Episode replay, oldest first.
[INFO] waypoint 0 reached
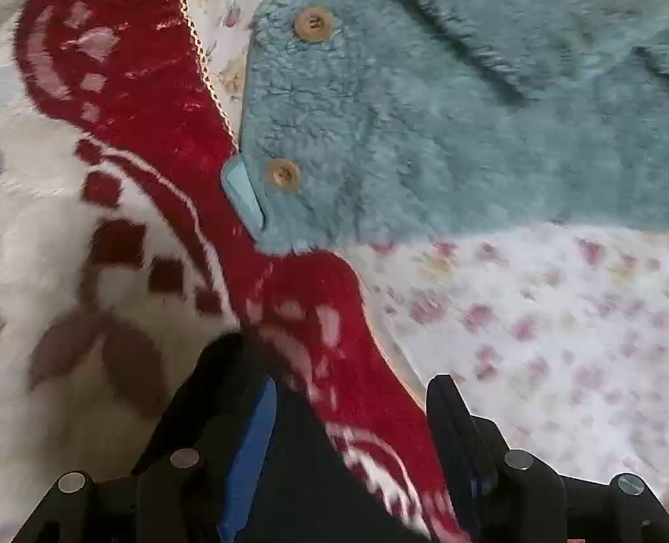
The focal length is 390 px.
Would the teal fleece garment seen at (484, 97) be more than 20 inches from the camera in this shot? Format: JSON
{"answer": false}
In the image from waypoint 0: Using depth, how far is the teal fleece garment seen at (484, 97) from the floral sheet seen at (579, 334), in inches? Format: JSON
{"answer_in": 11.0}
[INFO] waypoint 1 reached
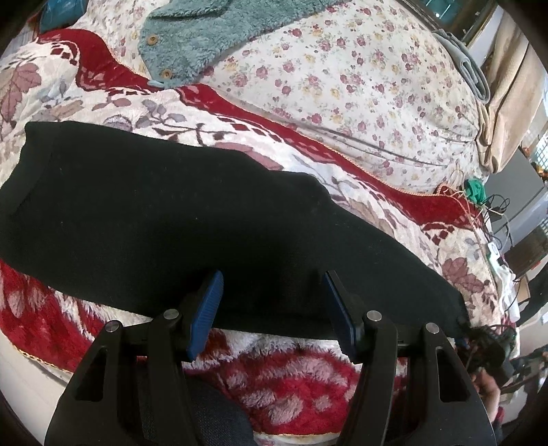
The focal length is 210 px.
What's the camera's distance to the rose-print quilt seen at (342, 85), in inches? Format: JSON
{"answer_in": 15.6}
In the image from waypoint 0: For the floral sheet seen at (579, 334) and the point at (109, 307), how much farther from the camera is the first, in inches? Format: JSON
{"answer_in": 8.4}
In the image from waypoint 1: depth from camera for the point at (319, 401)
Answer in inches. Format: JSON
{"answer_in": 4.8}
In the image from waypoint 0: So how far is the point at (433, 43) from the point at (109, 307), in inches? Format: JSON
{"answer_in": 10.4}
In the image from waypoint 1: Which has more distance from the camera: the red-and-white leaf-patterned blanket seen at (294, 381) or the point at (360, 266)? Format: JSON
{"answer": "point at (360, 266)"}
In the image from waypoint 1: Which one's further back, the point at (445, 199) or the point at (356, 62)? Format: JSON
{"answer": "point at (445, 199)"}
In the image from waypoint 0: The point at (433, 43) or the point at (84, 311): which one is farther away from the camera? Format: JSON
{"answer": "point at (433, 43)"}
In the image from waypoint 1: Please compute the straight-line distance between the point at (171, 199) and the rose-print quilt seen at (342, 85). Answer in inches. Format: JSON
{"answer_in": 18.5}
